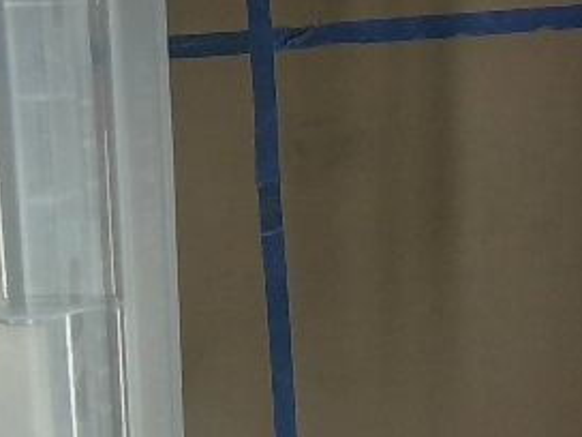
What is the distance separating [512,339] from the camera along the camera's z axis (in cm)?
45.5

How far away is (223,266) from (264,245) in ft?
0.07

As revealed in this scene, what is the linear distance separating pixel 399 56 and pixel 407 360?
13.7 cm

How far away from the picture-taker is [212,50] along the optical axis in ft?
1.40

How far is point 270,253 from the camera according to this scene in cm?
44.4

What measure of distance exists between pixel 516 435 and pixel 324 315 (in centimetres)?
10.7

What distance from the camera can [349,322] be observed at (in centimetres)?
45.1

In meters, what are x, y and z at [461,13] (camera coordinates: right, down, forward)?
(0.073, -0.087, 0.430)

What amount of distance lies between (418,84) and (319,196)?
2.53 inches

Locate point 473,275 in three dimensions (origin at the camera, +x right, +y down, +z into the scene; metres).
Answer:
(0.082, 0.026, 0.450)

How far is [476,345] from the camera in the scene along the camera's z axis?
45.5 cm

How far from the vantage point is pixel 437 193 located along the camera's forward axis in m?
0.44

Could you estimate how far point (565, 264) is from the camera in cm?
45.0

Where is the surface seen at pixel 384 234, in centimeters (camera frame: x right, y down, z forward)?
(4.1, 0.7, 44.5)

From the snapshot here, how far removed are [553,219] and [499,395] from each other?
0.08 m

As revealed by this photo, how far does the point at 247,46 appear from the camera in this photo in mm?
428

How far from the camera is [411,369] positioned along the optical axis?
0.46m
